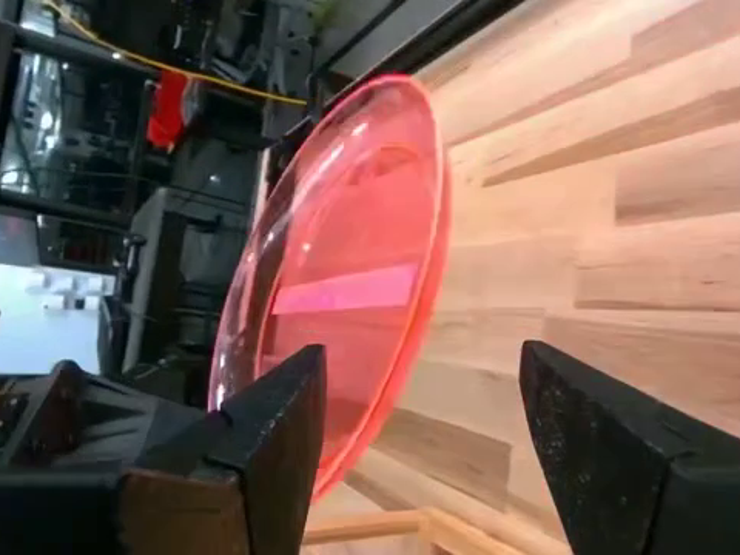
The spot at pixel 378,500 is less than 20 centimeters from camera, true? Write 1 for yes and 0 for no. 0
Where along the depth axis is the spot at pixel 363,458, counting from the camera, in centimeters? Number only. 46.5
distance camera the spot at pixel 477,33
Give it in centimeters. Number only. 41.8
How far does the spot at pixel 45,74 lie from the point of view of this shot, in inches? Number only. 126.9
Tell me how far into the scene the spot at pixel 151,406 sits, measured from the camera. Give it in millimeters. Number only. 206
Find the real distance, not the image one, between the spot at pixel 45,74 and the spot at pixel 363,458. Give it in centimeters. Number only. 375.3
